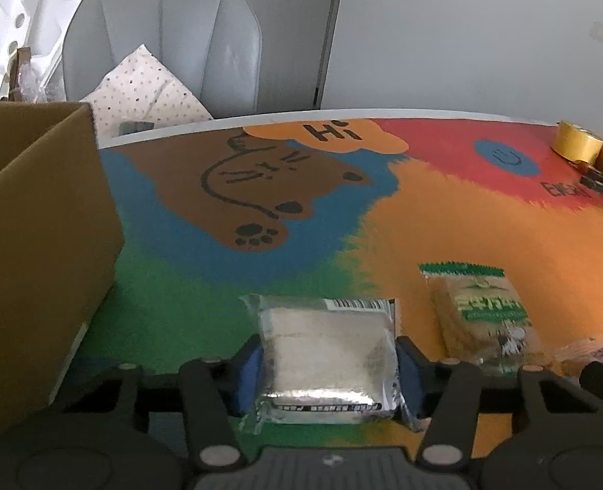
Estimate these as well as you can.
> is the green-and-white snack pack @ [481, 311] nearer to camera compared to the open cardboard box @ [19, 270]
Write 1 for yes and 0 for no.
0
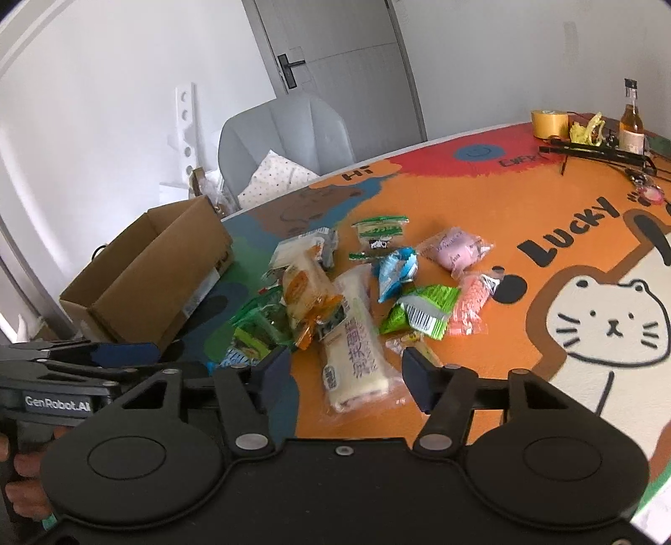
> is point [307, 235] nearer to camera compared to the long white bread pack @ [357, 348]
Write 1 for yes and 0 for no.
0
